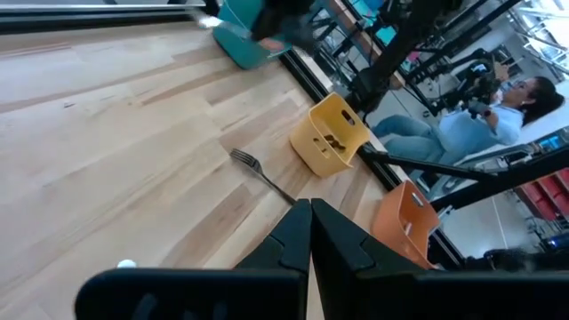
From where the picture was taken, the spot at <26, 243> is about 26 cm away.
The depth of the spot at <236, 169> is 48 cm.
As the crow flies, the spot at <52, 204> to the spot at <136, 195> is 8 cm.
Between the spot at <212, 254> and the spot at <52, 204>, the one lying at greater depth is the spot at <212, 254>.
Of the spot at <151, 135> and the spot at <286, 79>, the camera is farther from the spot at <286, 79>.
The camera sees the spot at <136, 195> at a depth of 35 cm.
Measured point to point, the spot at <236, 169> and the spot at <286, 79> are 36 cm apart.
